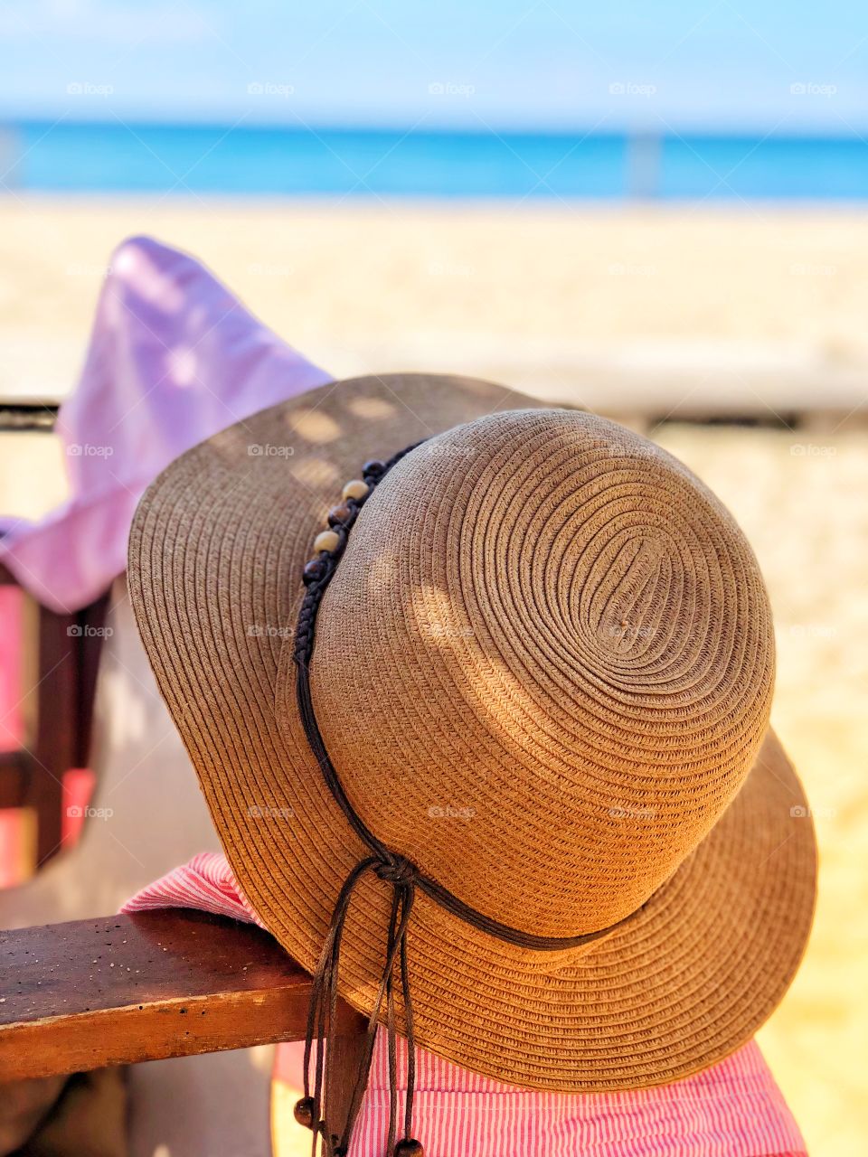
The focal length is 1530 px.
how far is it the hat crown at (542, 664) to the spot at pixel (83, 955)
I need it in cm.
~20.7 cm
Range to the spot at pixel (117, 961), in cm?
~58.2 cm
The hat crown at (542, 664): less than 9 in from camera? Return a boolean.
False
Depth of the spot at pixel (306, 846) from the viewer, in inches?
~23.5 in
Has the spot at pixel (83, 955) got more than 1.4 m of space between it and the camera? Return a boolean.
False
